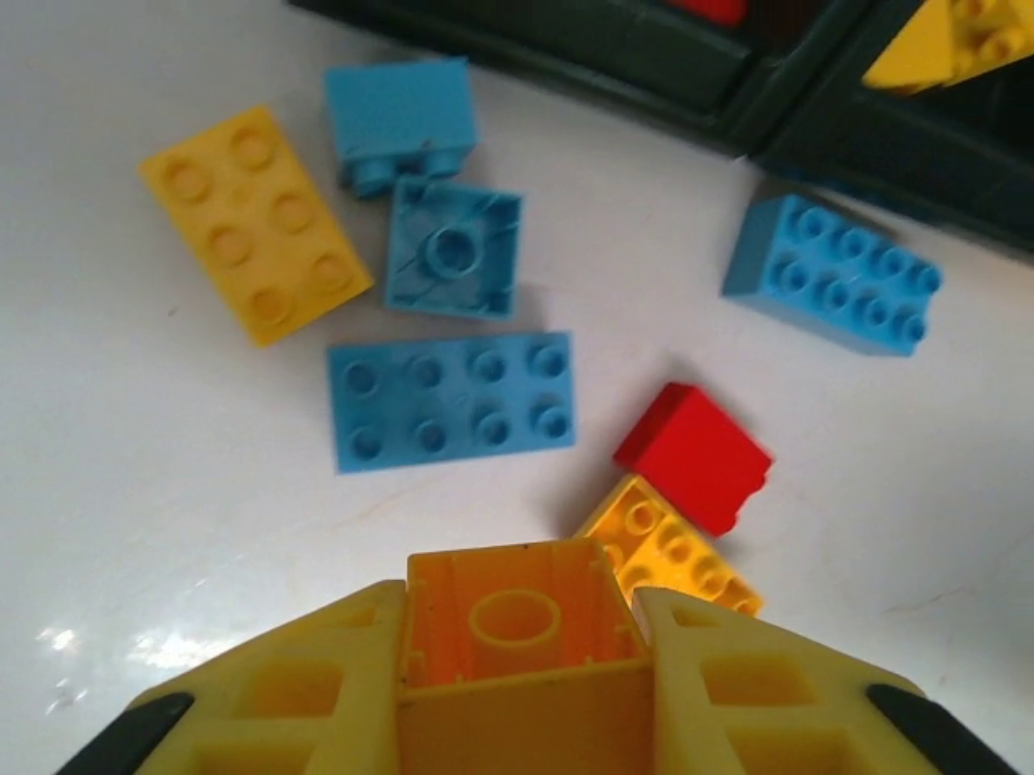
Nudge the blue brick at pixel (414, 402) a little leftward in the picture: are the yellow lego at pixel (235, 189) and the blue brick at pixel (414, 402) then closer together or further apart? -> closer together
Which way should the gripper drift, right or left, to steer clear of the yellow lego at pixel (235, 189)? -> right
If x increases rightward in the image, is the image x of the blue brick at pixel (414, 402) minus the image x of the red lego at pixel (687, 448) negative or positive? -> negative
